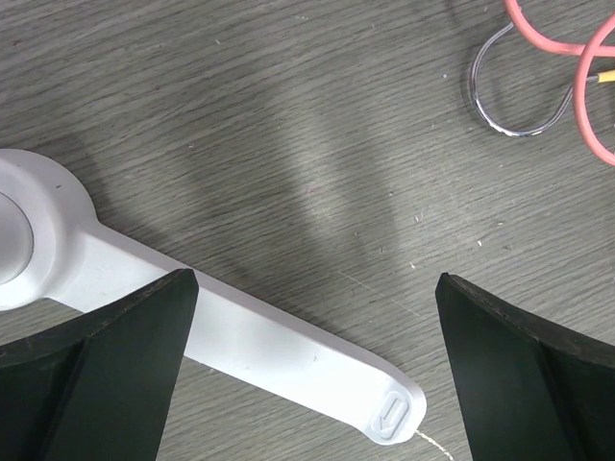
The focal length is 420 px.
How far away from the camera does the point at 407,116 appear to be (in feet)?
0.596

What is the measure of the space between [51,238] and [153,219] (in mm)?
39

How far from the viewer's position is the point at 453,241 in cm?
19.5

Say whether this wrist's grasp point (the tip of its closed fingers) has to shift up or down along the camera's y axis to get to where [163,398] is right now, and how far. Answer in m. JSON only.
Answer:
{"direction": "down", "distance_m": 0.030}

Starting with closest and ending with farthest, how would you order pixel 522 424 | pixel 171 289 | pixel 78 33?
pixel 522 424, pixel 171 289, pixel 78 33

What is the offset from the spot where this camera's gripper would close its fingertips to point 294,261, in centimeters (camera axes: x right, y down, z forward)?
(-0.8, -0.5, 3.8)

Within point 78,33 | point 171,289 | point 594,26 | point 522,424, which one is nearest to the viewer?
point 522,424

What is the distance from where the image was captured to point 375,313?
19.7 cm

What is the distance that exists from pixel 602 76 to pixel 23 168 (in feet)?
0.774

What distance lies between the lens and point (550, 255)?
0.202m

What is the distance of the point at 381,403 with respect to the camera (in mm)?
179

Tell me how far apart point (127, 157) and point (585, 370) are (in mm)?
167

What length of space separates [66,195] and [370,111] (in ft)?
0.409

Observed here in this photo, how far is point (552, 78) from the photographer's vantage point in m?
0.186

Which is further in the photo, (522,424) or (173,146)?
(173,146)

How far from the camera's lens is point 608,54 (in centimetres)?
14.7

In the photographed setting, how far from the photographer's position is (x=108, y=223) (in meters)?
0.175

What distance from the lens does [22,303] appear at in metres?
0.150

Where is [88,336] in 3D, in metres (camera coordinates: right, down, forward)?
(-0.046, 0.022, 0.087)

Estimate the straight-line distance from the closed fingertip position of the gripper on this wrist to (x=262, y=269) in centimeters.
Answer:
4.3

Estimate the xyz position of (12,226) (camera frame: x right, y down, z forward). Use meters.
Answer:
(-0.098, -0.001, 0.140)

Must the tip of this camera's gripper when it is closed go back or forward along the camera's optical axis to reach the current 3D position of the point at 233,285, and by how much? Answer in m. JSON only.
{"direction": "forward", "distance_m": 0.037}

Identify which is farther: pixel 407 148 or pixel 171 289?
pixel 407 148

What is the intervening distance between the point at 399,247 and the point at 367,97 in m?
0.069

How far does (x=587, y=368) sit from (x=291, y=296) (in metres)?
0.137

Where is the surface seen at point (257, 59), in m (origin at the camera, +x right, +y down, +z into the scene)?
(-0.020, -0.070, 0.170)

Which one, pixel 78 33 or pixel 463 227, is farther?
pixel 463 227
